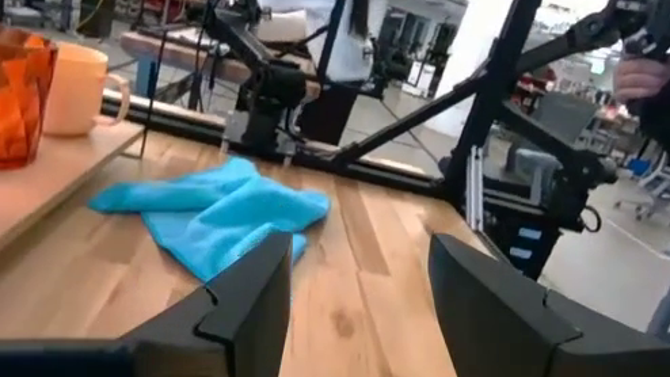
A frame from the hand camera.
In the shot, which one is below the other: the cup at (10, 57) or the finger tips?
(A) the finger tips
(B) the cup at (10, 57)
(A)
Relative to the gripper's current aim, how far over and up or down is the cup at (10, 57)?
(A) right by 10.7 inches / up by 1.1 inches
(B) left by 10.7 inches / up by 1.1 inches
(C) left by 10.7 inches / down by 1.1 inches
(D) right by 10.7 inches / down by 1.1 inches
(B)
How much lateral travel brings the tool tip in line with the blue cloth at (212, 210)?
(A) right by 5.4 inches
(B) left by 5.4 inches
(B)
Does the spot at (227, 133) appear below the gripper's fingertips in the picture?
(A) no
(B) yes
(A)
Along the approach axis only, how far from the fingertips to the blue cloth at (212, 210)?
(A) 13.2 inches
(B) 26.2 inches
(A)
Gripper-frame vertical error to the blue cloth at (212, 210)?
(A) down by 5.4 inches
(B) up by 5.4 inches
(A)
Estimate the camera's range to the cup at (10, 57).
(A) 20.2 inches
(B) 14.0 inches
(B)
